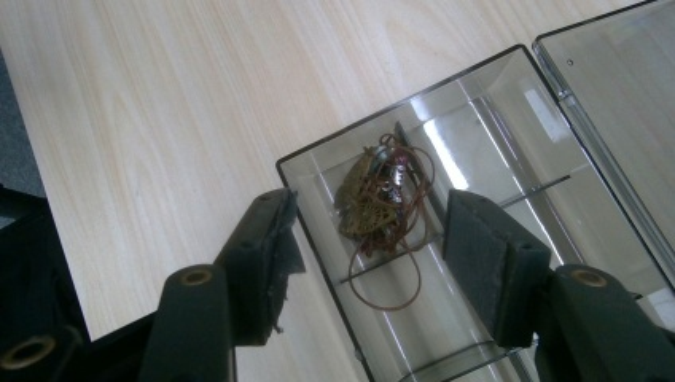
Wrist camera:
### Check if the surface at (472, 150) is closer to camera than the surface at (109, 42).
yes

### Check if the surface at (110, 214) is closer to camera than the surface at (546, 226).
no

### Check if the surface at (446, 152) is closer to camera than the surface at (620, 185).
no

### In this picture, how far from the camera is the surface at (602, 101)?
The depth is 18.2 centimetres.

### Distance of the surface at (546, 226) relative to the surface at (109, 42)?
They're about 29.0 centimetres apart.

